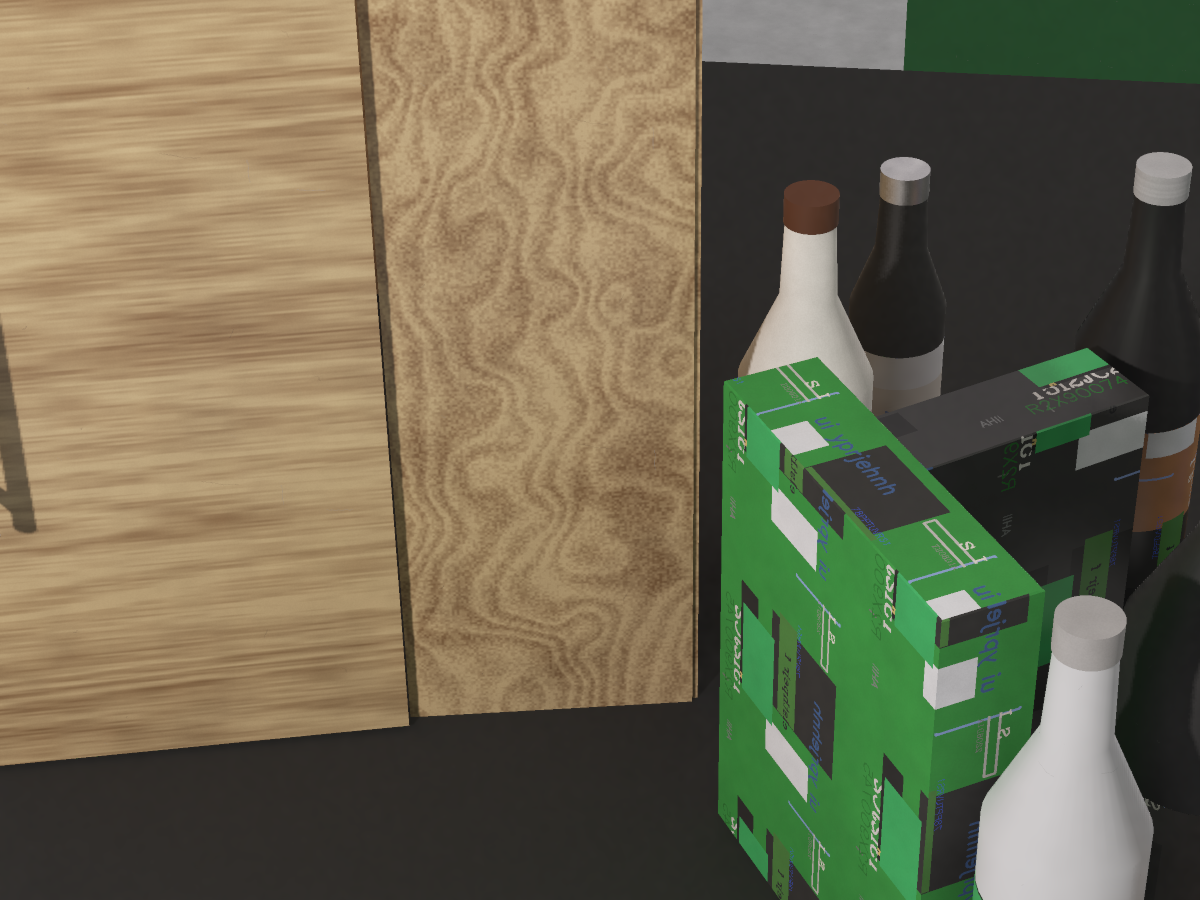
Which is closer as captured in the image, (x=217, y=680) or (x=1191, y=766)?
(x=1191, y=766)

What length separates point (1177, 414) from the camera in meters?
1.460

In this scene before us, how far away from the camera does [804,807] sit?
1.307m

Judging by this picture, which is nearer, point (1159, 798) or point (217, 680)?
point (1159, 798)

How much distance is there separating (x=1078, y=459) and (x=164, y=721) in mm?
531

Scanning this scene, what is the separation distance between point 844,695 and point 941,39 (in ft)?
7.283

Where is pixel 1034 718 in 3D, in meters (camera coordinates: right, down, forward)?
(0.251, 0.155, 1.490)

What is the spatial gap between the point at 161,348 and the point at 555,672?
0.314 meters

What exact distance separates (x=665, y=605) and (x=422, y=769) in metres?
0.166

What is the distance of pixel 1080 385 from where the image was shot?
4.626ft

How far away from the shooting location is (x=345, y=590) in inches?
56.26

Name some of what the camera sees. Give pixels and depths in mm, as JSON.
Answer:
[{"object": "box", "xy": [859, 650], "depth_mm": 1195}]

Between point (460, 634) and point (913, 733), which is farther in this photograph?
point (460, 634)

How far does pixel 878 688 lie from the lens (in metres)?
1.186

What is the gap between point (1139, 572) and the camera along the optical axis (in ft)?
4.983

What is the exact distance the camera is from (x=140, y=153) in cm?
126.3

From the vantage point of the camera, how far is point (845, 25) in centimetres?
426.0

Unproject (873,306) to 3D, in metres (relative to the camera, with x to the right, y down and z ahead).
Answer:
(0.168, -0.088, 1.587)
